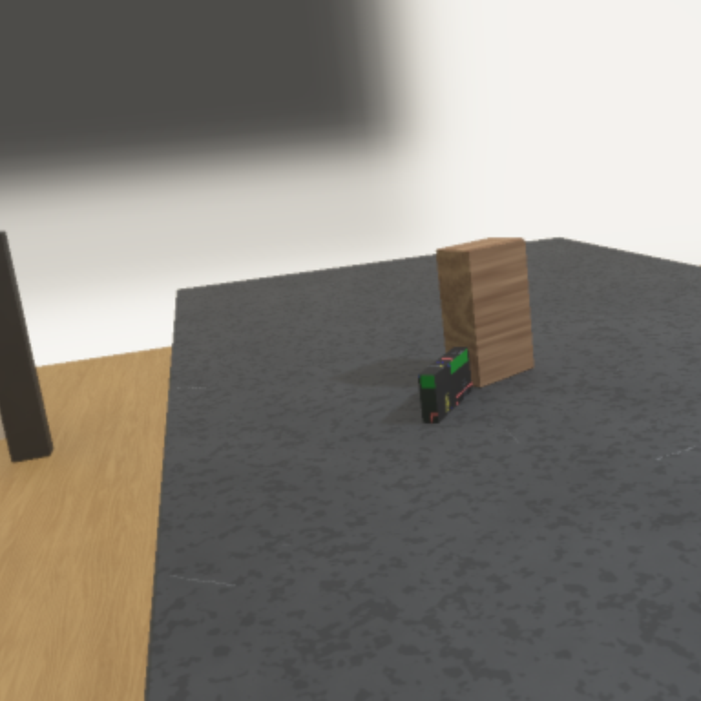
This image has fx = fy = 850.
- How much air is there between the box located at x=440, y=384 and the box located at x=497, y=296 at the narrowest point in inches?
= 0.3
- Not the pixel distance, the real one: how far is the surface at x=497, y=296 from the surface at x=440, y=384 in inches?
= 3.3
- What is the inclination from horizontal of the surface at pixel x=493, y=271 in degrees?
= 90
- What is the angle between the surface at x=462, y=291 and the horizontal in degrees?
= 90
